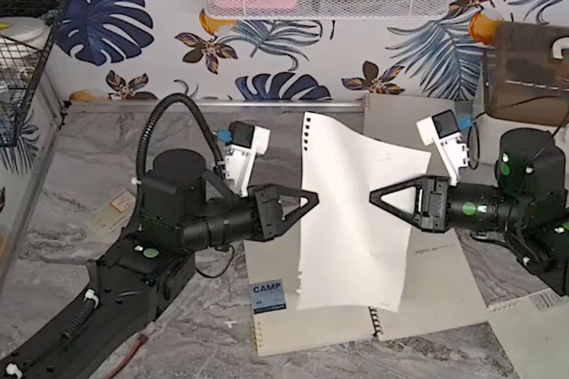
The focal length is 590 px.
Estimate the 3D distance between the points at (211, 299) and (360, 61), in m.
0.566
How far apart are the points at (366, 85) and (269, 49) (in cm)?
22.3
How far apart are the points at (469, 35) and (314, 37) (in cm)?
30.1
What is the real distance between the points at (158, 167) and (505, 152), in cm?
37.4
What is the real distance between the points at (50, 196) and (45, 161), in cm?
13.9
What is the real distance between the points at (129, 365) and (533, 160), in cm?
65.7
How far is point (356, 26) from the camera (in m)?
1.127
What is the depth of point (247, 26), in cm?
112.9
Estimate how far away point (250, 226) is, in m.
0.700
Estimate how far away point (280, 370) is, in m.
0.892
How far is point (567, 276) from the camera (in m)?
0.595
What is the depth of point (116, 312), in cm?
54.1
